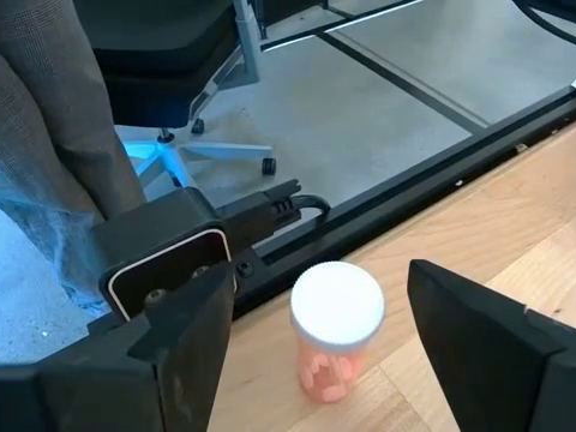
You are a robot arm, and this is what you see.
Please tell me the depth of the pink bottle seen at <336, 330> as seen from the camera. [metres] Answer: 0.106
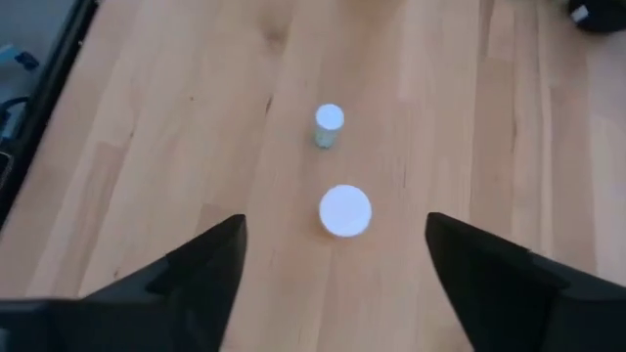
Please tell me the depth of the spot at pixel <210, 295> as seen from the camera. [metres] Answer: 0.075
